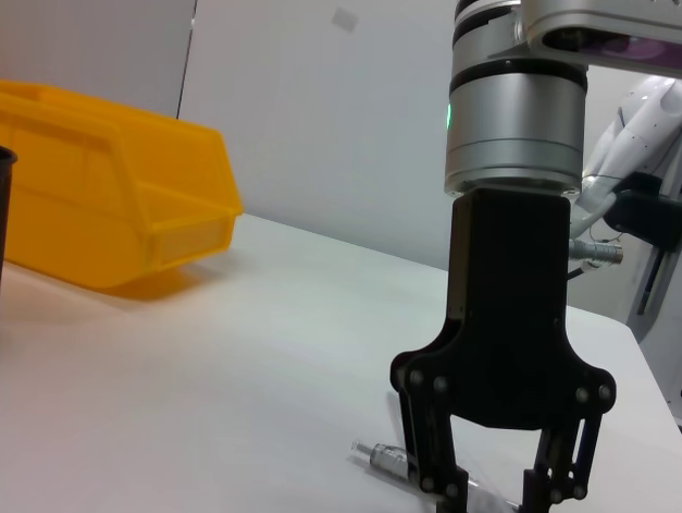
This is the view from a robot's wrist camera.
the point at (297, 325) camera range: 50.1 cm
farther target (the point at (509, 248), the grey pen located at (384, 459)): The grey pen located at (384, 459)
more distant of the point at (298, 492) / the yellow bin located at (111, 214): The yellow bin located at (111, 214)
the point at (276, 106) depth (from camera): 85.4 cm
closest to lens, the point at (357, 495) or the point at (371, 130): The point at (357, 495)
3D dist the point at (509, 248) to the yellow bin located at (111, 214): 29.2 cm
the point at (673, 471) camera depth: 40.9 cm
